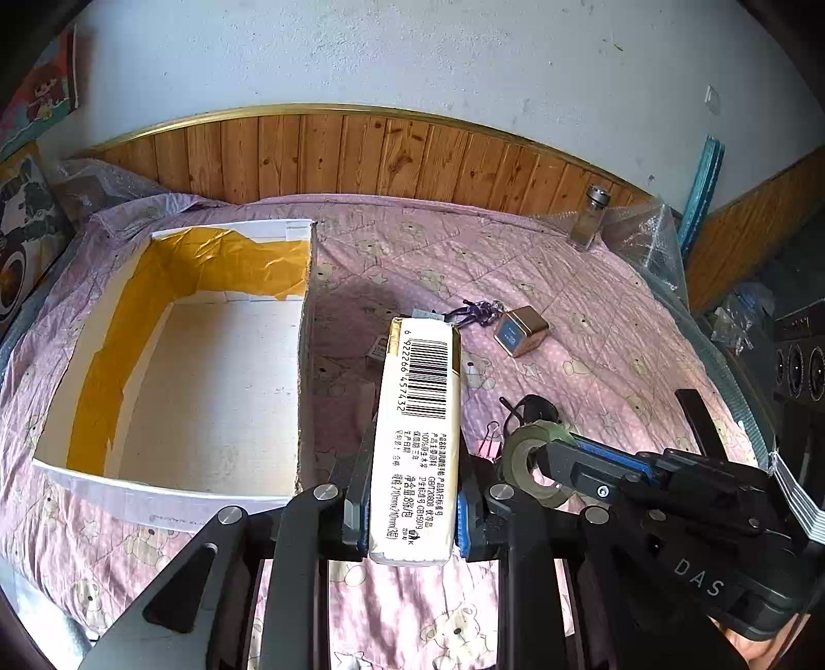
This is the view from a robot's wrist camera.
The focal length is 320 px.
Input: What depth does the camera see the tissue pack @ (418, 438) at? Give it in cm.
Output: 8 cm
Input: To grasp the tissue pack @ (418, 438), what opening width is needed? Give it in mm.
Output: 24 mm
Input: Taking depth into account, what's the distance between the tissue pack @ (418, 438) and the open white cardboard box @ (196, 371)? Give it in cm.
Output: 33 cm
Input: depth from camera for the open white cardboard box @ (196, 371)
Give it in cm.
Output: 30 cm
